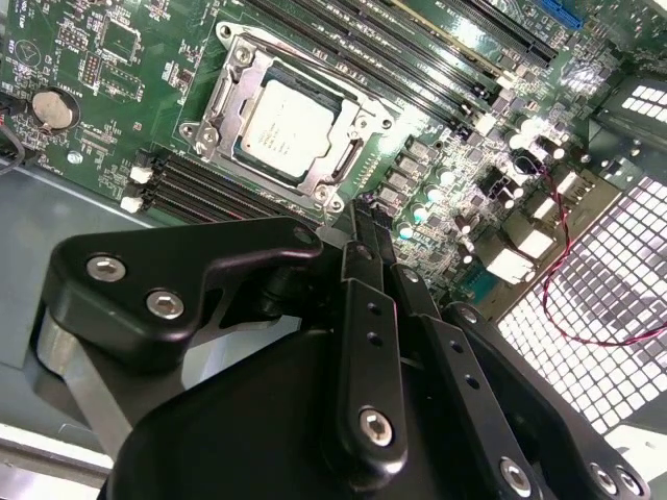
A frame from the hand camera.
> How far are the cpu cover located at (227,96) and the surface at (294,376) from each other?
That's roughly 175 millimeters.
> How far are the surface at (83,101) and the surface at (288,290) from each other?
That's roughly 185 millimeters.
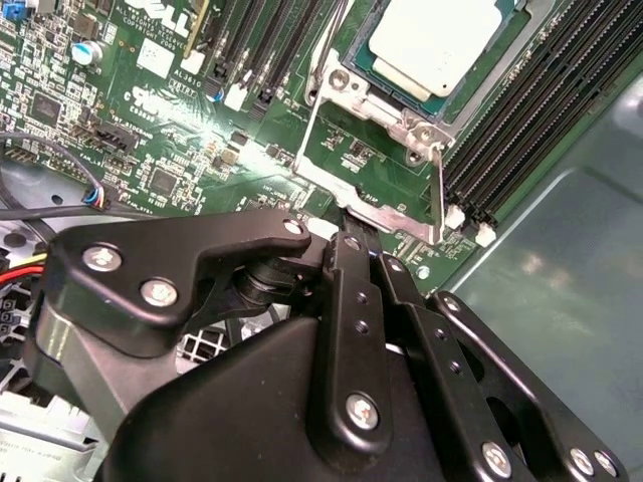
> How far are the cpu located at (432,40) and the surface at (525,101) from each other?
That's roughly 54 millimeters.
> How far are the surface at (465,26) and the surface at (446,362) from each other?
That's roughly 135 millimeters.
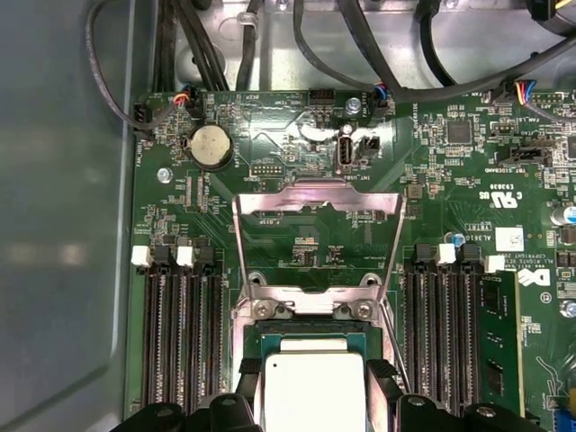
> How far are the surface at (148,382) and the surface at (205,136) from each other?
That's roughly 121 millimeters.
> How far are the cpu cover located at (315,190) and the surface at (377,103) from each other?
That's roughly 66 millimeters.
